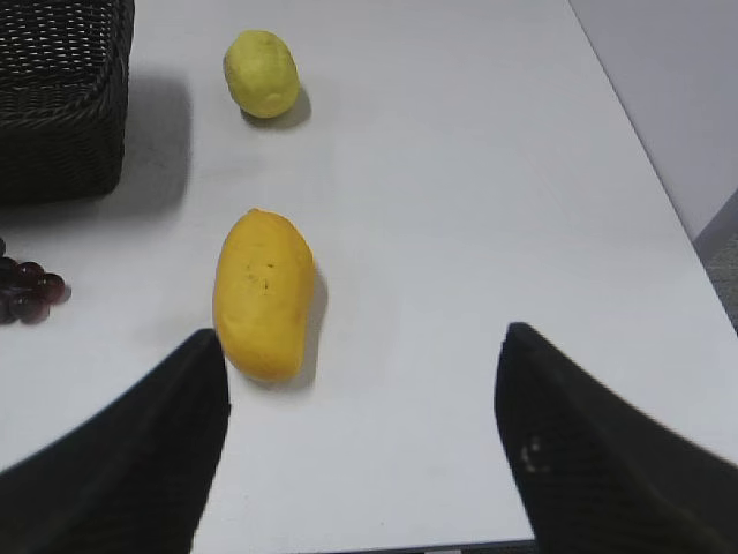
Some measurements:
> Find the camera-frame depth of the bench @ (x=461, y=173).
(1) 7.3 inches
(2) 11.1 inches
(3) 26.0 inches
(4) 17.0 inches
4
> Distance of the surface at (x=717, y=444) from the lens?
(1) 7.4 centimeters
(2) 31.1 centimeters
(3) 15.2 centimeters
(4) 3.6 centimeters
2
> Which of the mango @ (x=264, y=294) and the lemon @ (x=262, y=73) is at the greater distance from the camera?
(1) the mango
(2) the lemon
2
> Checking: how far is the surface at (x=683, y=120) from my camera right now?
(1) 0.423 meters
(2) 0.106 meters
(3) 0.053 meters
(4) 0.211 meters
1
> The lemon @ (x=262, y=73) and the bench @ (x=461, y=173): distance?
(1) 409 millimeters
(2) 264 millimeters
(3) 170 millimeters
3
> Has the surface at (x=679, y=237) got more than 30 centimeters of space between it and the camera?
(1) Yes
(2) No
1
